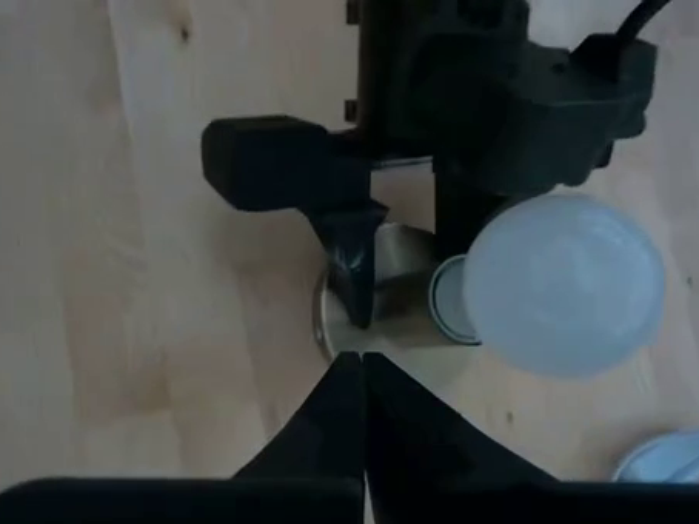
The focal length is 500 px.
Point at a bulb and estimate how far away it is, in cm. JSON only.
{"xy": [562, 285], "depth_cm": 14.6}
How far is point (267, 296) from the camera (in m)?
0.27
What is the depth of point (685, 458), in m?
0.30
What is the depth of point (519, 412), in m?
0.30
